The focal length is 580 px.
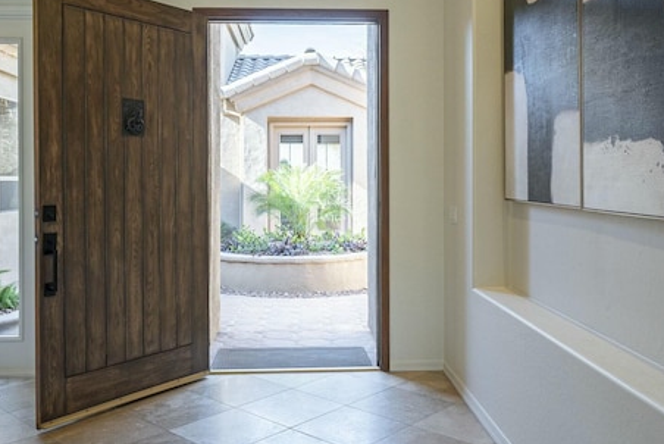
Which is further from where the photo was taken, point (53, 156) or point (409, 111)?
point (409, 111)

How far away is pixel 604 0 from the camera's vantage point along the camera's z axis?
6.76 feet

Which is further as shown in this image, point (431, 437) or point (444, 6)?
point (444, 6)

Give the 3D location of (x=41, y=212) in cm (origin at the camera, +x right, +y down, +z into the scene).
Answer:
(-146, -5, 292)

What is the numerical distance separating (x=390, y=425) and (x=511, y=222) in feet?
4.03

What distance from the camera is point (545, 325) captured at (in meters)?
2.39

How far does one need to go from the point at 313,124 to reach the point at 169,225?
647 cm

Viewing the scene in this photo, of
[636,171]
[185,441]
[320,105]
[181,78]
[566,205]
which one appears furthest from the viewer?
[320,105]

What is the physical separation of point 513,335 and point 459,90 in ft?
5.07

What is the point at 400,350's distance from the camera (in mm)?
3898

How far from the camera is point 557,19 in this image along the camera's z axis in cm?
244

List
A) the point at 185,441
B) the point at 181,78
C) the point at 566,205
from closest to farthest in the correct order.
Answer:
the point at 566,205 → the point at 185,441 → the point at 181,78

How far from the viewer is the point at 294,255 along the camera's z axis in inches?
304

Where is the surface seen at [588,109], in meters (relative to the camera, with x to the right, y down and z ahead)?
(0.97, -0.42, 2.19)

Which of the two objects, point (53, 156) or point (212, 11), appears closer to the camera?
point (53, 156)

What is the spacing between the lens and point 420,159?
3.85m

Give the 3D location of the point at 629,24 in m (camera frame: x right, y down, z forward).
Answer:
(0.98, -0.65, 1.91)

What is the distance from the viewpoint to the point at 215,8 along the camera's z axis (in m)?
3.73

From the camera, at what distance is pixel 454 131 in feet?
11.7

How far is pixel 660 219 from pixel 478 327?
148 centimetres

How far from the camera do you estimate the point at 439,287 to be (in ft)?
12.8

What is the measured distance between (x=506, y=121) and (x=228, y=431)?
7.02 ft

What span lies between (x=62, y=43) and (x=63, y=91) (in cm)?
25
